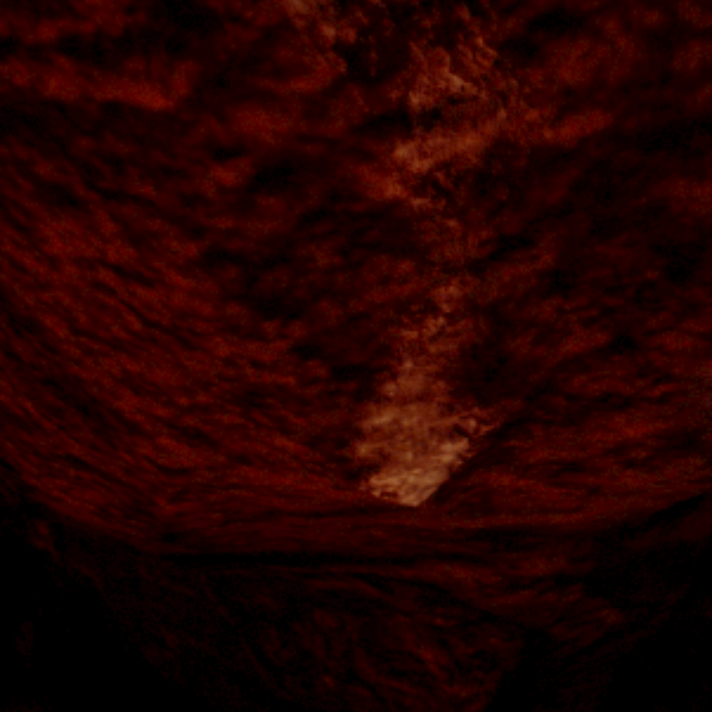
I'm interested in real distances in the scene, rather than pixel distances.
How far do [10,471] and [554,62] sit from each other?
5.57 metres

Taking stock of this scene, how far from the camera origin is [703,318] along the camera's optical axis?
2613mm

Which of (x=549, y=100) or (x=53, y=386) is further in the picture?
(x=53, y=386)

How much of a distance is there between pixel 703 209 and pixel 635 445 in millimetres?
1246

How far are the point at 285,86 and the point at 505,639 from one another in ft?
14.1

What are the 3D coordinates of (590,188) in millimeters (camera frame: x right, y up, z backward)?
(743, 529, -2275)

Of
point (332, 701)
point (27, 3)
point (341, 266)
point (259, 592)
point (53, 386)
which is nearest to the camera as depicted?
point (27, 3)

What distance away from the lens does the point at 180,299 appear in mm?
2567

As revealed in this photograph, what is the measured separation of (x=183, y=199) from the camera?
2259 millimetres

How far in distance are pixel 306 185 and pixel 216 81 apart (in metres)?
0.36

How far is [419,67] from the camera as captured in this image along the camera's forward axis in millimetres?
1947

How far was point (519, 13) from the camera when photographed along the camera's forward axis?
191cm

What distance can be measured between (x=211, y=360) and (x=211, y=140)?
0.86 m

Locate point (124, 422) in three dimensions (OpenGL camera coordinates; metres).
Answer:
(-0.87, -0.26, -3.18)

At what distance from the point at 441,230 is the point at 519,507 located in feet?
6.16

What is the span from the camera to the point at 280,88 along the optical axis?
6.38 feet

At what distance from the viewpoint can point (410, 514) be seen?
3.72 meters

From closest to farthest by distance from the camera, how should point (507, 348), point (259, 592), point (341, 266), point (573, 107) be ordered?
point (573, 107) → point (341, 266) → point (507, 348) → point (259, 592)

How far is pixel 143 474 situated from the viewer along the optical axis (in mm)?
3464

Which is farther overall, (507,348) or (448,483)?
(448,483)

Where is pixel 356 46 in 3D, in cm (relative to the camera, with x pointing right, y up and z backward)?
(1, 76, -187)

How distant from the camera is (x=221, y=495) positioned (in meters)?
3.53

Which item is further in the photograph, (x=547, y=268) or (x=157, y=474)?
(x=157, y=474)
